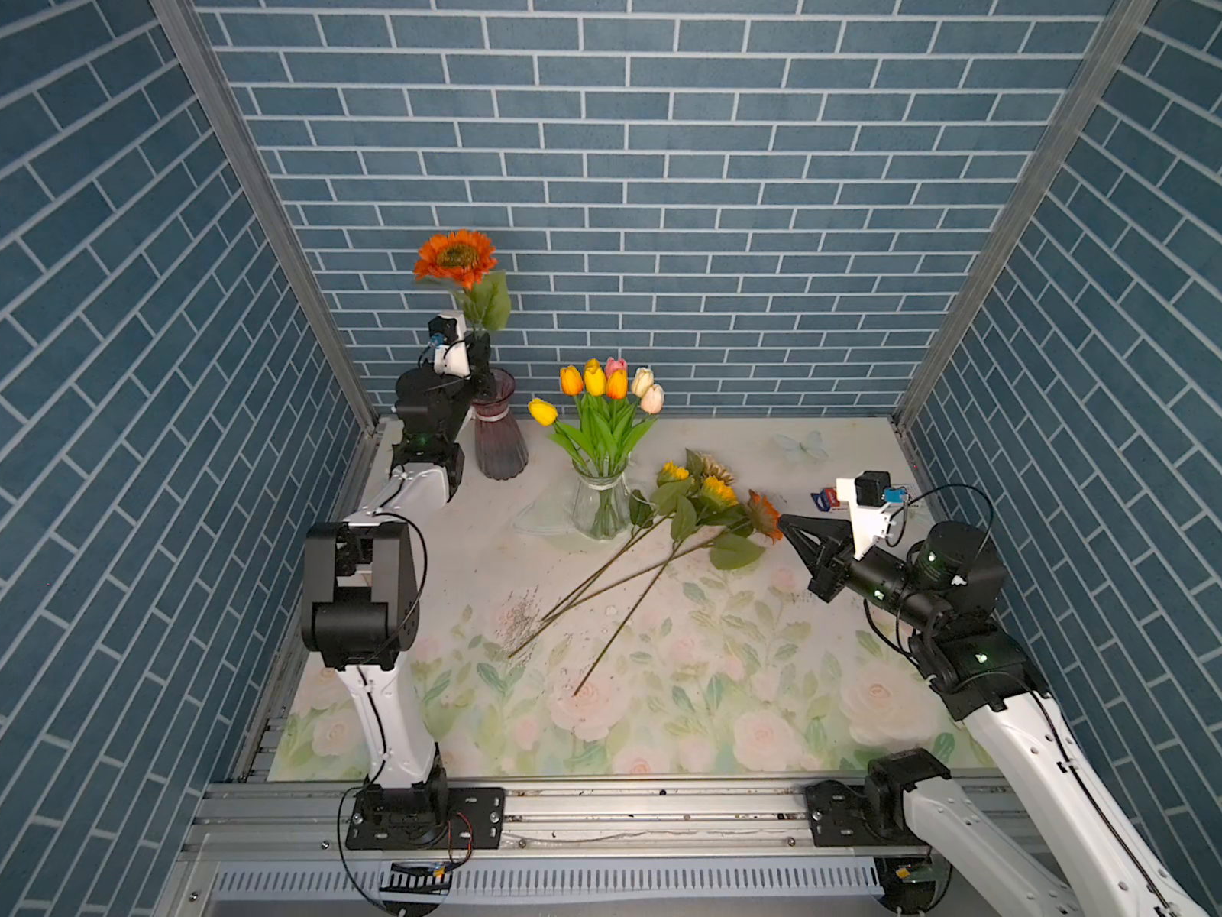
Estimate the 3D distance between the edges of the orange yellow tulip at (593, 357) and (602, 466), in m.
0.182
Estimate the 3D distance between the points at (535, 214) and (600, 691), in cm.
76.7
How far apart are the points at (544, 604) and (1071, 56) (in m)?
1.099
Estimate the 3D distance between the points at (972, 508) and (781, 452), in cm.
36.1
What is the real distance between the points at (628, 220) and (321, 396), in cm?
67.2
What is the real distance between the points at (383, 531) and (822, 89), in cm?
81.8
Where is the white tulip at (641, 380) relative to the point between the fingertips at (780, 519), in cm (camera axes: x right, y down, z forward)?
-16.3, -19.8, 17.7
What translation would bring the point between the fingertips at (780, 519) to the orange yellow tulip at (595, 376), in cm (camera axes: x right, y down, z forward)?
-23.5, -20.3, 17.1
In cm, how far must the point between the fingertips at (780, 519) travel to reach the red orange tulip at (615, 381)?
31.9
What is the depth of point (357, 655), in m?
0.539
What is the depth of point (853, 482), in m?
0.592
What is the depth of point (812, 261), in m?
0.986
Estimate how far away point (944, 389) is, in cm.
114.5
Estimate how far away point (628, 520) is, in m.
1.026
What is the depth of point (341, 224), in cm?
93.6
